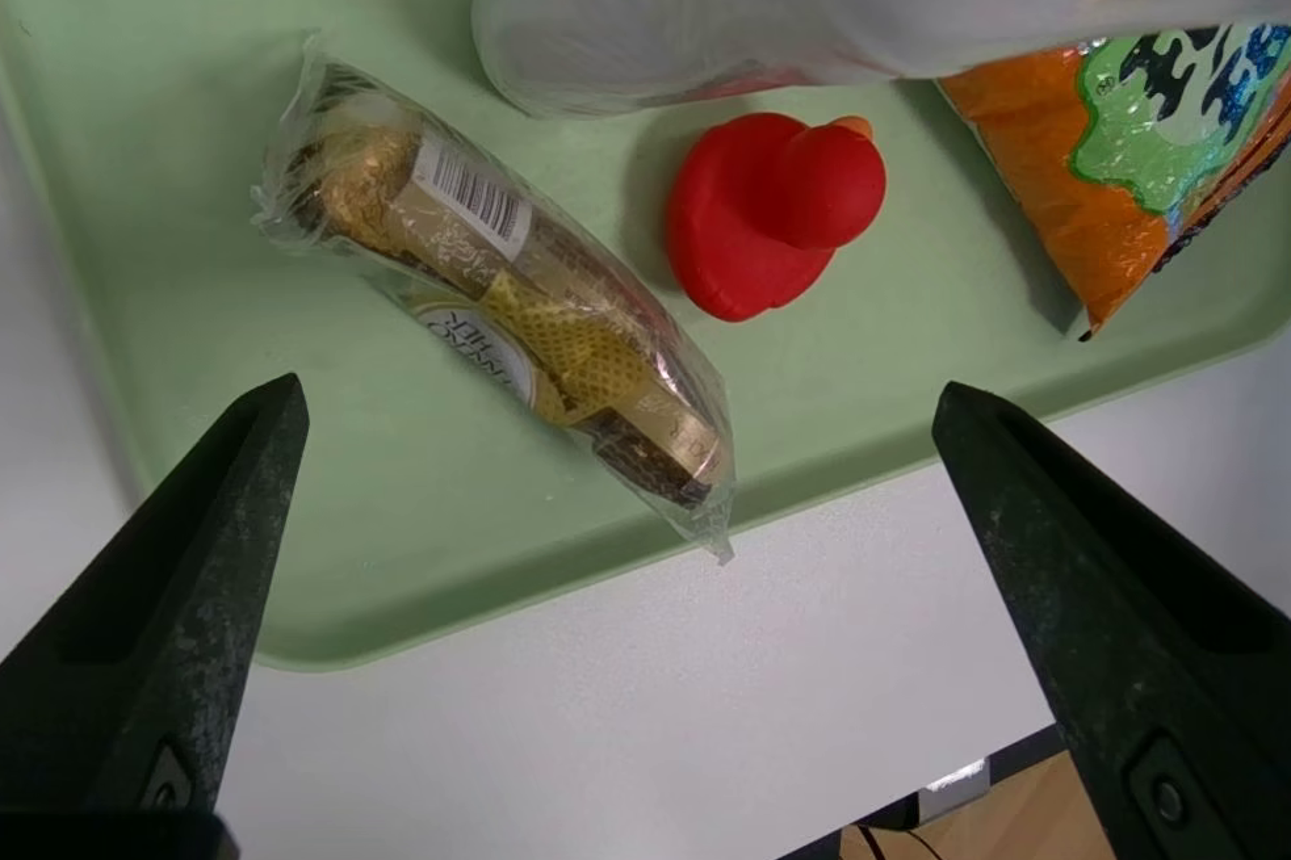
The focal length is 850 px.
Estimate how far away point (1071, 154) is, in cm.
20.9
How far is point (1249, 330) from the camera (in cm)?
30.0
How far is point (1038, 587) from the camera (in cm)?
9.7
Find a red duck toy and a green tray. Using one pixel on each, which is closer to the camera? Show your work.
Red duck toy: pixel (778, 193), depth: about 18.5 cm
Green tray: pixel (462, 515), depth: about 21.3 cm
Compare the depths: 18.5 < 21.3
Closer: red duck toy
